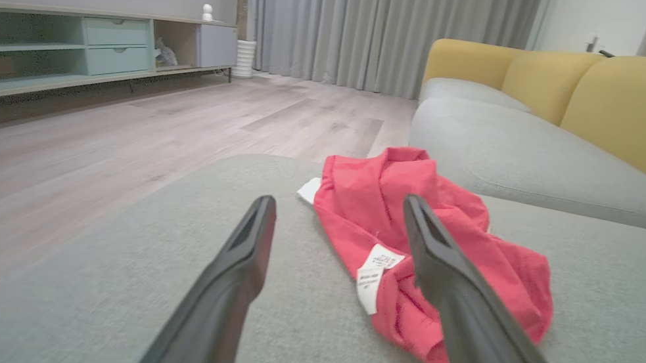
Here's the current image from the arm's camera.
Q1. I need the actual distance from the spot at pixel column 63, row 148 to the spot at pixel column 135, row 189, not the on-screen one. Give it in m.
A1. 0.47

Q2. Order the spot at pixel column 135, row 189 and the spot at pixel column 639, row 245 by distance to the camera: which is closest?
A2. spot at pixel column 639, row 245

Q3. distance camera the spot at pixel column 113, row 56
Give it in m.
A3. 1.77

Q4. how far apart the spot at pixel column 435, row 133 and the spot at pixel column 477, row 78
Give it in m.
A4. 1.94

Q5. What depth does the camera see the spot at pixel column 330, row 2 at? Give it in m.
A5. 3.44

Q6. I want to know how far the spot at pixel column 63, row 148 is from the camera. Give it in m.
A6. 1.29

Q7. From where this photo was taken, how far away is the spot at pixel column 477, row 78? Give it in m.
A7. 2.58

